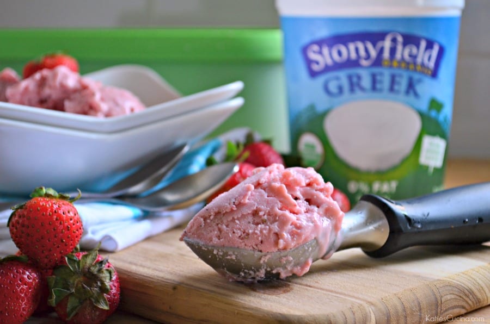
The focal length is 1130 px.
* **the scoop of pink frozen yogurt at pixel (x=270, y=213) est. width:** 5 centimetres.
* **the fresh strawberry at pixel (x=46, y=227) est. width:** 3 centimetres.
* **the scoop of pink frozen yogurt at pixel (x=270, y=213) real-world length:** 7 centimetres.
